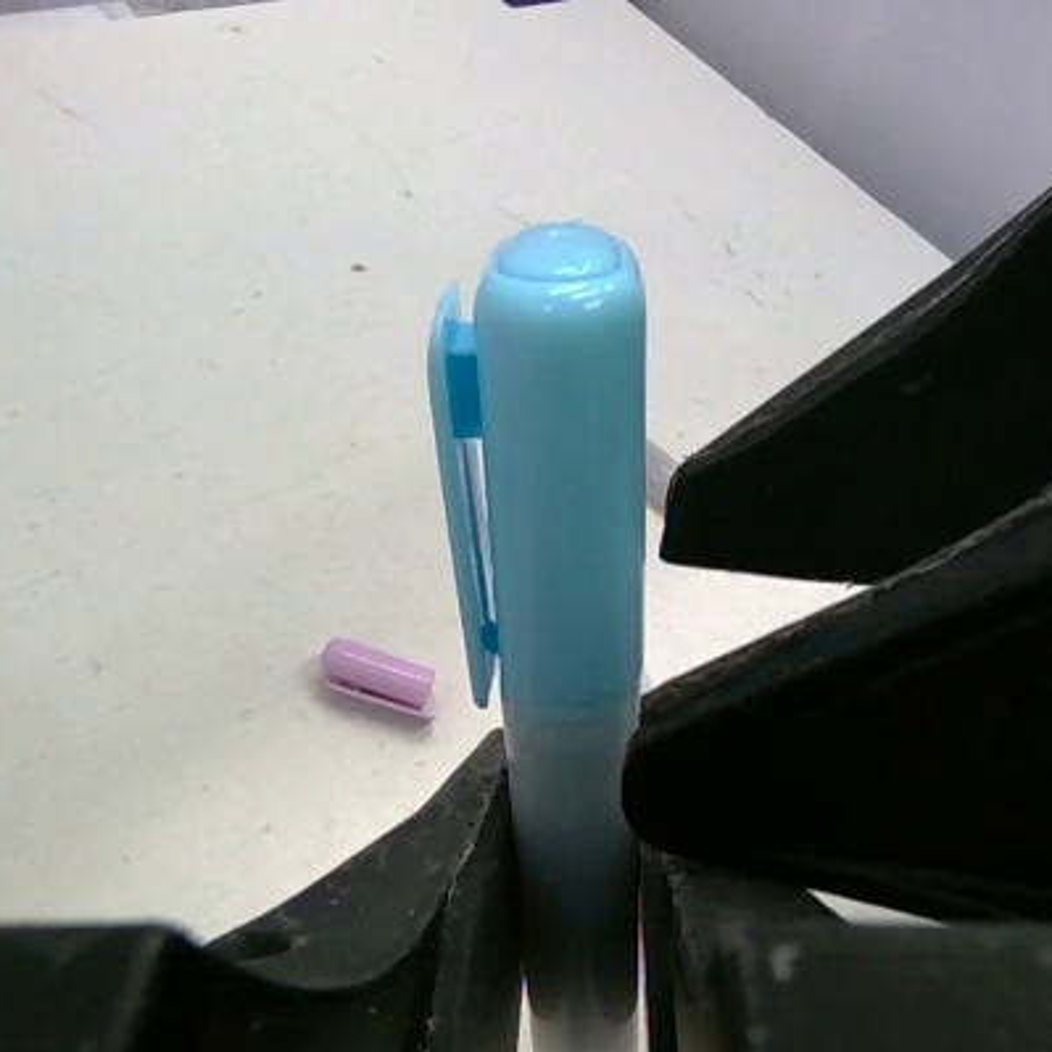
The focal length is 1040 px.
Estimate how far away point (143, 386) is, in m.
0.43
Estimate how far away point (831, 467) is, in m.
0.12
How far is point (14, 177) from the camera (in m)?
0.47
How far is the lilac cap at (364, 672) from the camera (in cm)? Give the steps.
Physical span ≈ 3.9 cm
Endpoints: (323, 659), (428, 694)
Apparent span = √((428 - 323)² + (694 - 659)²) = 111 px
Depth = focal length · physical span / apparent span = 1040 · 3.9 / 111 = 36.5 cm
